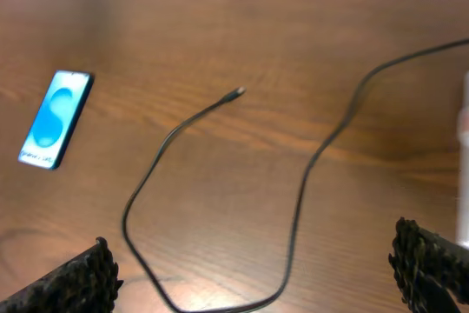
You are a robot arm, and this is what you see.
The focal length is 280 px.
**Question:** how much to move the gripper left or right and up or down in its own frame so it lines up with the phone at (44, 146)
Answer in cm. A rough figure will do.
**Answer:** Left 30 cm, down 9 cm

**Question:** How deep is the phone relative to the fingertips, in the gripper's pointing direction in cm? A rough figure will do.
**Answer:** Roughly 32 cm

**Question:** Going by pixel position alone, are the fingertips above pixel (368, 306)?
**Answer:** Yes

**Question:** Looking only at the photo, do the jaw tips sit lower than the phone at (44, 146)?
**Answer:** Yes

